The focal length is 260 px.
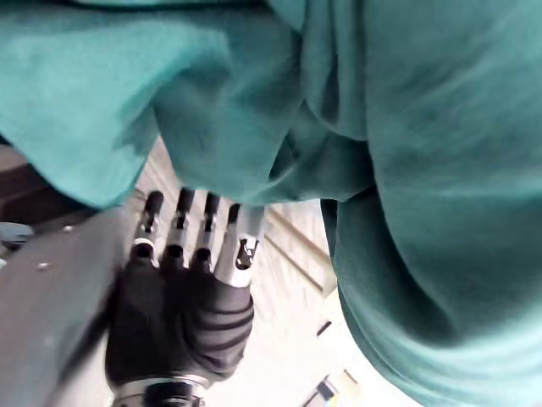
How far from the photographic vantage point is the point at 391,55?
0.070m

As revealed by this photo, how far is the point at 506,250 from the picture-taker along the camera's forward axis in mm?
85

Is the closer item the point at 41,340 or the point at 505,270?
the point at 505,270

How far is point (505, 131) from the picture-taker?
6.7 centimetres

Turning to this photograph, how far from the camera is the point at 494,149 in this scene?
7.0cm

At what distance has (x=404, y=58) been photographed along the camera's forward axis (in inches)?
2.68

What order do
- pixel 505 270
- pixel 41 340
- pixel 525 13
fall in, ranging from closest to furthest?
pixel 525 13, pixel 505 270, pixel 41 340

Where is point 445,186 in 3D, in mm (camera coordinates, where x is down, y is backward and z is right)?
(-8, -81, 53)

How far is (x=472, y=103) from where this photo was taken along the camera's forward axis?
0.067m

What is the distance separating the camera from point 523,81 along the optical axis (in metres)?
0.061

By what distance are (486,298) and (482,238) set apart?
0.94 inches

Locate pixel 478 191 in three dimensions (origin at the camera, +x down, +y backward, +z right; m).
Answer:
(-0.006, -0.078, 0.061)

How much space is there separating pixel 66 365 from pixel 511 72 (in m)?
0.279

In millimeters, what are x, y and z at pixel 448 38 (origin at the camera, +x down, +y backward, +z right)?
(-41, -61, 41)

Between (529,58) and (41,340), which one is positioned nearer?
(529,58)

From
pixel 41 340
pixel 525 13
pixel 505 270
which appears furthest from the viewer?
pixel 41 340

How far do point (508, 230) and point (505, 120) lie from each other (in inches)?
1.44

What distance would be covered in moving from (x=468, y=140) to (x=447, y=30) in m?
0.029

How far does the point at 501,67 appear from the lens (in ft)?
0.200

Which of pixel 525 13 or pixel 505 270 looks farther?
pixel 505 270

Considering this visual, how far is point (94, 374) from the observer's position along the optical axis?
0.654ft

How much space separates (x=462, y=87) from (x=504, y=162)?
0.078 ft

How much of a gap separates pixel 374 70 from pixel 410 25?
0.013m
